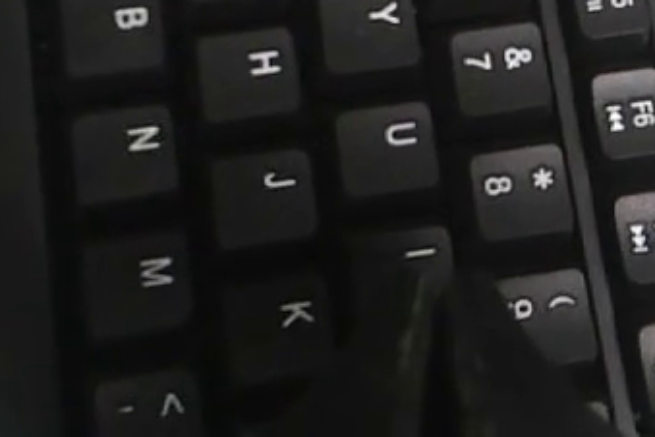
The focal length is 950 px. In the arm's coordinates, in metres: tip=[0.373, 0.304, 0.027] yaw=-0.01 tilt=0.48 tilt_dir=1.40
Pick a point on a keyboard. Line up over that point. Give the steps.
Keyboard: pixel (244, 6)
Going straight down, the gripper lands at: (424, 372)
Error right in the picture: about -0.028 m
Error up in the picture: about 0.054 m
Picture right, in the arm's axes = (cos(yaw), sin(yaw)) = (cos(-0.01), sin(-0.01)) = (1.000, -0.010)
Picture up, in the arm's axes = (-sin(yaw), cos(yaw)) = (0.010, 1.000)
Move = error right * picture right + error up * picture up = -0.028 * (1.000, -0.010) + 0.054 * (0.010, 1.000) = (-0.027, 0.054) m
New position = tip + move = (0.373, 0.304) + (-0.027, 0.054) = (0.346, 0.358) m
Length of the move = sqrt((-0.027)^2 + 0.054^2) = 0.060 m
Lined up before the move (within 0.02 m)? 0.060 >= 0.02, so no
